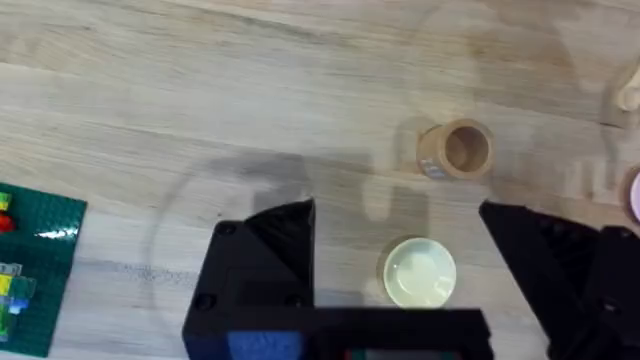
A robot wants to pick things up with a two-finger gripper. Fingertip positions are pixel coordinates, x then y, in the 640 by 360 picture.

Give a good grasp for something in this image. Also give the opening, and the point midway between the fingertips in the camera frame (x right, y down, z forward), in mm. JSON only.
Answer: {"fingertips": [[444, 114], [461, 189]], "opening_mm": 79, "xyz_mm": [139, -33, 375]}

